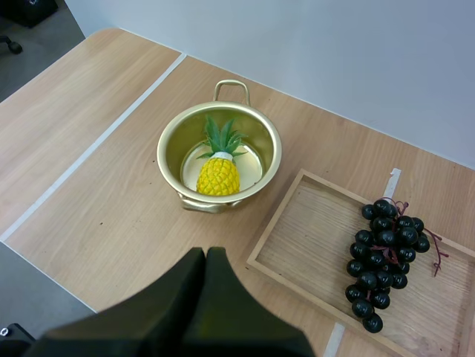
How wide does the pot measure? I'd say 0.165 meters.
Give the depth of the pot relative to the camera. Approximately 0.429 meters.
